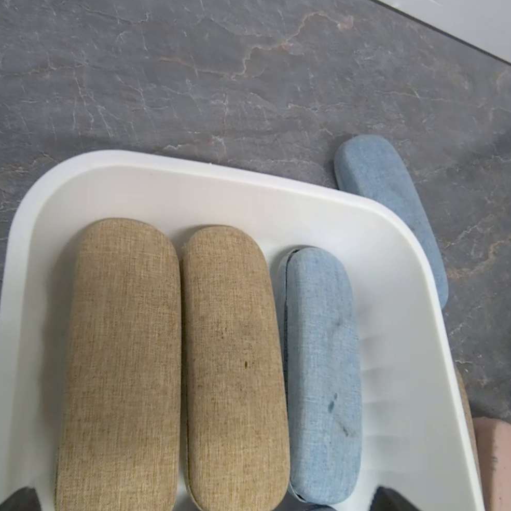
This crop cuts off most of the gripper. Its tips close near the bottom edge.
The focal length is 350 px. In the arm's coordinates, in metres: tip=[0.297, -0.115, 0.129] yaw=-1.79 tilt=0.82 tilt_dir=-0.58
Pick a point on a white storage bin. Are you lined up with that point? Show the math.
White storage bin: pixel (181, 194)
Spot straight below the gripper: (145, 461)
Gap right in the picture ≈ 0.011 m
Gap up in the picture ≈ 0.131 m
Picture right, in the arm's axes = (cos(yaw), sin(yaw)) = (cos(-1.79), sin(-1.79)) = (-0.217, -0.976)
Picture up, in the arm's axes = (-sin(yaw), cos(yaw)) = (0.976, -0.217)
Move = gap right · picture right + gap up · picture up = 0.011 · (-0.217, -0.976) + 0.131 · (0.976, -0.217) = (0.125, -0.039) m
Target = tip + move = (0.297, -0.115) + (0.125, -0.039) = (0.422, -0.154) m
Distance to move = √(0.125² + (-0.039)²) = 0.131 m
Lined up (within 0.02 m)? 0.131 ≥ 0.02, so no
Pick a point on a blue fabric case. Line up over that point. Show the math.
Blue fabric case: pixel (316, 316)
Spot straight below the gripper: (145, 461)
Gap right in the picture ≈ 0.110 m
Gap up in the picture ≈ 0.079 m
Picture right, in the arm's axes = (cos(yaw), sin(yaw)) = (cos(-1.79), sin(-1.79)) = (-0.217, -0.976)
Picture up, in the arm's axes = (-sin(yaw), cos(yaw)) = (0.976, -0.217)
Move = gap right · picture right + gap up · picture up = 0.110 · (-0.217, -0.976) + 0.079 · (0.976, -0.217) = (0.053, -0.125) m
Target = tip + move = (0.297, -0.115) + (0.053, -0.125) = (0.350, -0.240) m
Distance to move = √(0.053² + (-0.125)²) = 0.136 m
Lined up before the move (within 0.02 m)? 0.136 ≥ 0.02, so no
